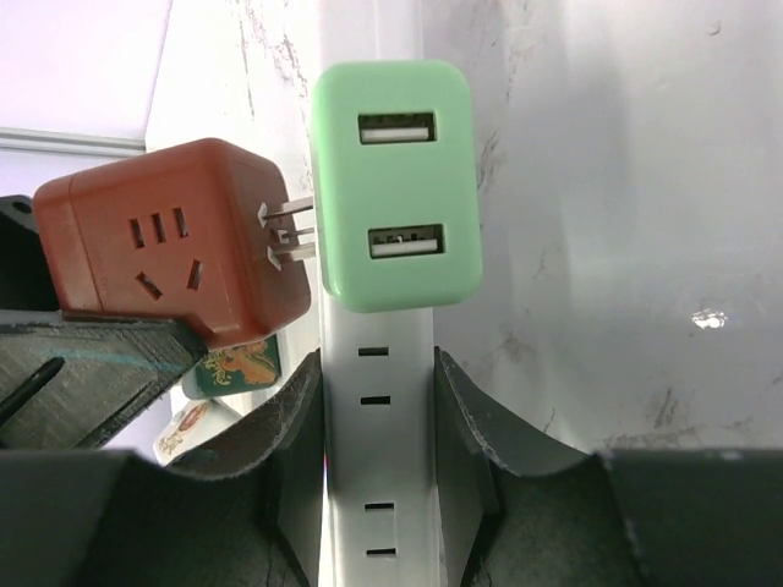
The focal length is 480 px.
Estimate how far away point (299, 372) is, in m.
0.123
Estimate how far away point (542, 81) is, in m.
0.135
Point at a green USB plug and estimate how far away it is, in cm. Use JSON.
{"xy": [393, 121], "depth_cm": 9.6}
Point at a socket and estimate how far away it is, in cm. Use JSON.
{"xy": [153, 235], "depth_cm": 12.4}
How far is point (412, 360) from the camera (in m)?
0.122
